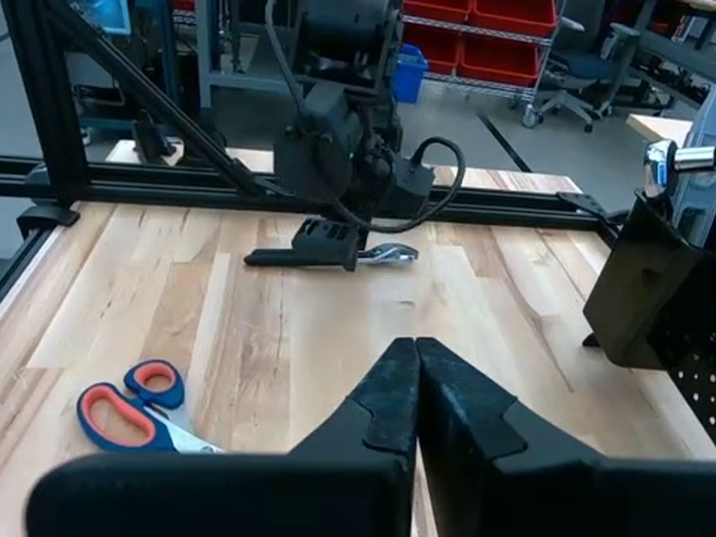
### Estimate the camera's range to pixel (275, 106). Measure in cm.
About 303.4 cm

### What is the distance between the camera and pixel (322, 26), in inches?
About 14.5 in

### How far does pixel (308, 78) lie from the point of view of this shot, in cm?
About 38.8 cm

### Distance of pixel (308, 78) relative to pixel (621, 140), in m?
About 3.851 m

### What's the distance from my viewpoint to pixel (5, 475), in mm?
About 332 mm

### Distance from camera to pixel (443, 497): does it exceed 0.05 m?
Yes

